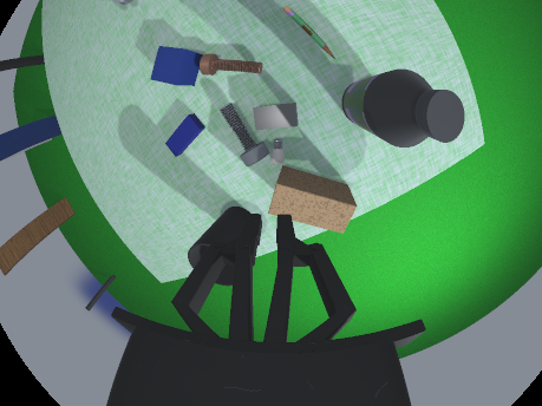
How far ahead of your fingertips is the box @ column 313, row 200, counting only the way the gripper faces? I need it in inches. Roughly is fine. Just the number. 4
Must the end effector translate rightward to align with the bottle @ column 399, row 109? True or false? true
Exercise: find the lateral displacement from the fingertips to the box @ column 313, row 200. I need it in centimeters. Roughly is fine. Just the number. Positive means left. -4
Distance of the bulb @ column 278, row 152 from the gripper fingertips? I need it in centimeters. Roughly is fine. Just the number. 15
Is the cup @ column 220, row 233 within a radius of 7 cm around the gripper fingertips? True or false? false
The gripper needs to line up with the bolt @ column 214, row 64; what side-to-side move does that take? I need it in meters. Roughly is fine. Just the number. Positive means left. +0.08
